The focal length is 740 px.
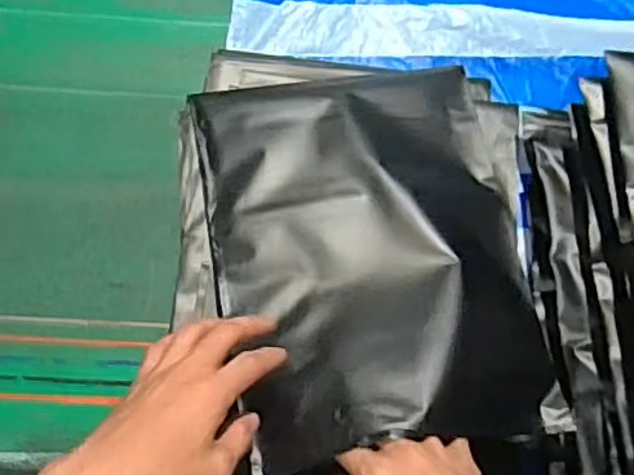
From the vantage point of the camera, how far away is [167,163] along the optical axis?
652mm

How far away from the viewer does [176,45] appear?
70.5 cm

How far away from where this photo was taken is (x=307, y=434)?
20.63 inches

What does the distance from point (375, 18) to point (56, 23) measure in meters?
0.31

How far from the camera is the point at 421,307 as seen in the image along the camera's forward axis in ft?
1.87

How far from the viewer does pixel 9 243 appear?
61.5cm

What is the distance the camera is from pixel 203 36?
0.71 metres

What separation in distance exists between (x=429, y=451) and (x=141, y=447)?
0.19 metres

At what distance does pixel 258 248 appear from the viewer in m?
0.60

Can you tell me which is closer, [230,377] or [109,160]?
[230,377]

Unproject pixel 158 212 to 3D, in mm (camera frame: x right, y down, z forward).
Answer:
(-138, -22, 633)

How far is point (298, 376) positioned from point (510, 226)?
0.24 metres

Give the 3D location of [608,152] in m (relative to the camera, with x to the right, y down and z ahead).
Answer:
(0.214, -0.062, 0.560)

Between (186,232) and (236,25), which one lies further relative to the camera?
(236,25)

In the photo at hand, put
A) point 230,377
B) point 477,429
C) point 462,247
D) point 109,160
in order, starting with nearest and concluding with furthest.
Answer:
1. point 230,377
2. point 477,429
3. point 462,247
4. point 109,160

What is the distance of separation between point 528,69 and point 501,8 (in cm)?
6.7

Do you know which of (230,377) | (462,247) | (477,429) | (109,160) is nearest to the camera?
(230,377)

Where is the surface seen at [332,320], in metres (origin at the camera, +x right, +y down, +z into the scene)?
(0.011, 0.063, 0.562)

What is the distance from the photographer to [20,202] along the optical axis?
628 millimetres

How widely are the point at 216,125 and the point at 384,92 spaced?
0.15m

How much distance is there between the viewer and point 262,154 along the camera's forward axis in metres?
0.64

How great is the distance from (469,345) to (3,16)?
520 millimetres

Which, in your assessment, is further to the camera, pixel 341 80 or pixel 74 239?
pixel 341 80
